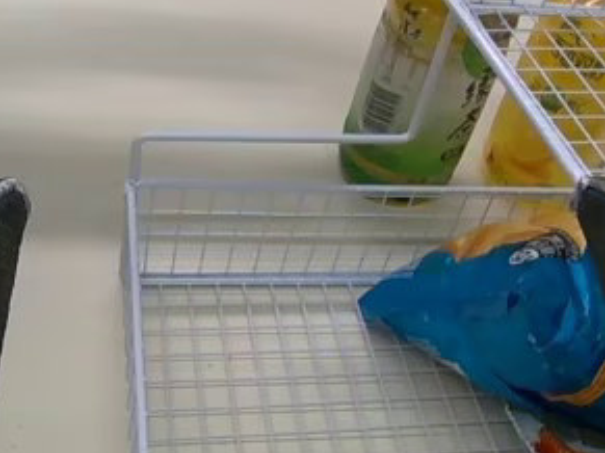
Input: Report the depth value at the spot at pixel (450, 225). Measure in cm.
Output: 46.0
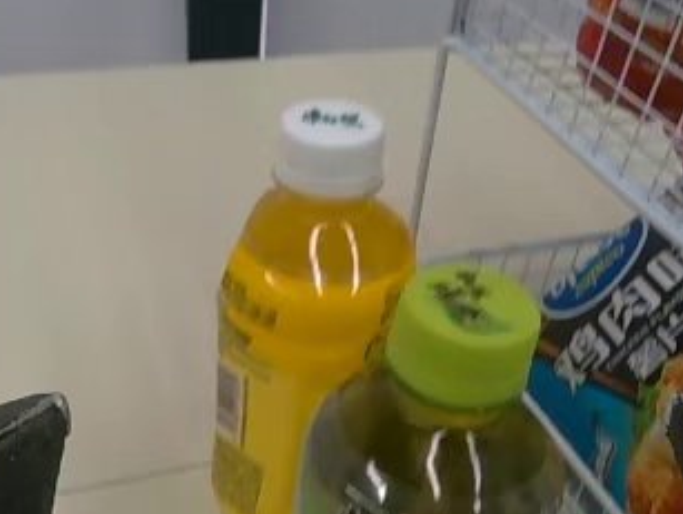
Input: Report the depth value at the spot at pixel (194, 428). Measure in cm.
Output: 35.7
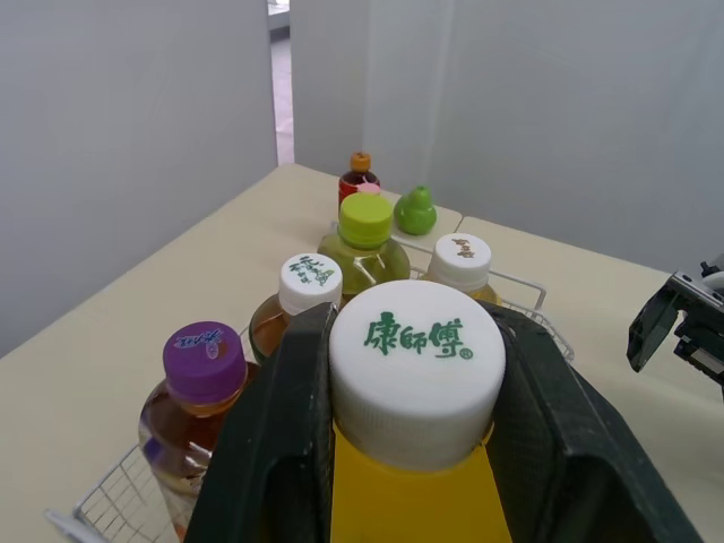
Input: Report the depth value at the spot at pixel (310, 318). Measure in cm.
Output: 8.4
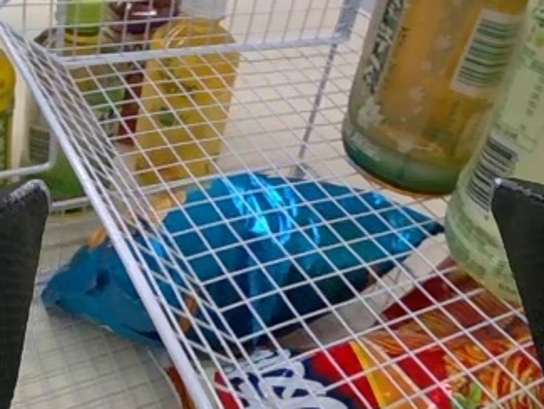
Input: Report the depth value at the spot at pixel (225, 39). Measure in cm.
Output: 43.6
